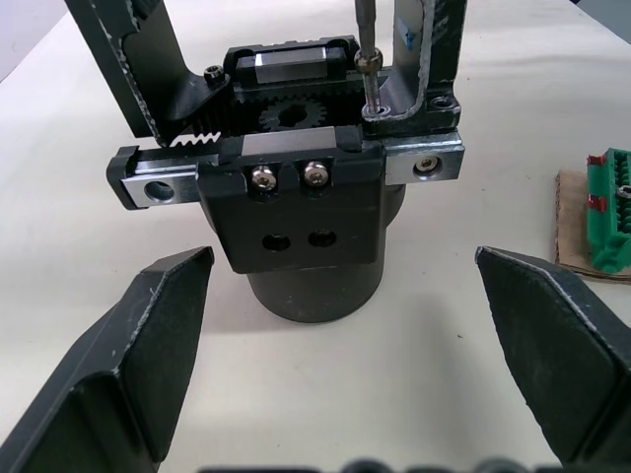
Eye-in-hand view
### Work out how far pixel 561,379 is from the camera's viewpoint. In m, please.
0.068

### From where this photo was taken, how far away is pixel 250,369 in m?
0.117

### I want to know how far pixel 357,223 is from the camera. In m, please.
0.082

### At what distance from the camera does pixel 562,451 appear in m?
0.068

